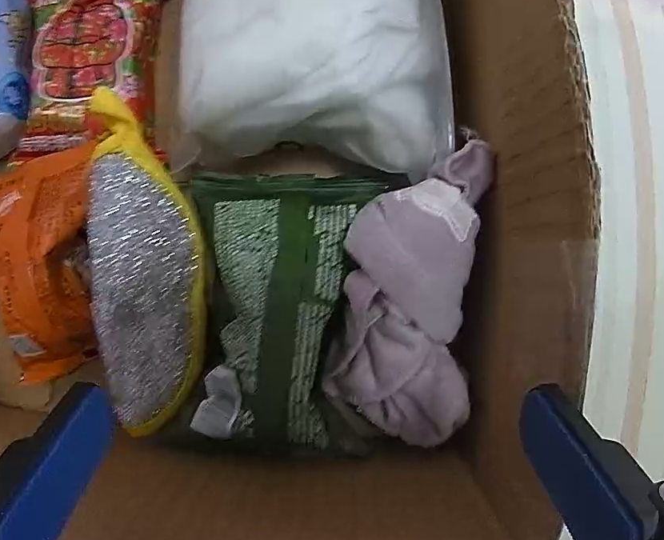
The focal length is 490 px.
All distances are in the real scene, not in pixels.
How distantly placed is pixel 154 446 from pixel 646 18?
0.334 metres

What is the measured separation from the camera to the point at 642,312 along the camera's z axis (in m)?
0.220

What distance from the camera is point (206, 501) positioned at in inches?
5.76

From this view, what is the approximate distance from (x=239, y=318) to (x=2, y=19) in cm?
18.3

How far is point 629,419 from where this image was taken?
22.2 cm

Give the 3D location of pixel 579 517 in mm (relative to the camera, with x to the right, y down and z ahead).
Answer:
(49, 49, 80)

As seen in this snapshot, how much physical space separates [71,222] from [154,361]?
0.063m

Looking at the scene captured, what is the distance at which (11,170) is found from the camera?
0.192 metres

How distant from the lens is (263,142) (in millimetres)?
166

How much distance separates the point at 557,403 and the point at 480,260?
8.0 cm

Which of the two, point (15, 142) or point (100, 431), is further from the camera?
point (15, 142)

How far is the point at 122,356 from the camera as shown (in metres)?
0.171

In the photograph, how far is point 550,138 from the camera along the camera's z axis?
0.119 meters

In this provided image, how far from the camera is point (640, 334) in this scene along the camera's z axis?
22.0 centimetres

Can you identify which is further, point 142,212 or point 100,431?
point 142,212

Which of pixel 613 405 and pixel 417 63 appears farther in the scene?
pixel 613 405

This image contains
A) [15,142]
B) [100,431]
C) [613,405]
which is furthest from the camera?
[613,405]

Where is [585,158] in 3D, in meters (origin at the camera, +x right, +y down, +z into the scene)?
(0.060, -0.026, 0.104)

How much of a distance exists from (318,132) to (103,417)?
0.112 m

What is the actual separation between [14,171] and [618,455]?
24.5 centimetres

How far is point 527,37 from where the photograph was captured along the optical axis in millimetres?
124

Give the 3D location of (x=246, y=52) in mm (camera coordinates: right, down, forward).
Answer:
(-29, -73, 153)

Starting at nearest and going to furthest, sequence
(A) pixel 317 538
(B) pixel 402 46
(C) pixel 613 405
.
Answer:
(A) pixel 317 538
(B) pixel 402 46
(C) pixel 613 405
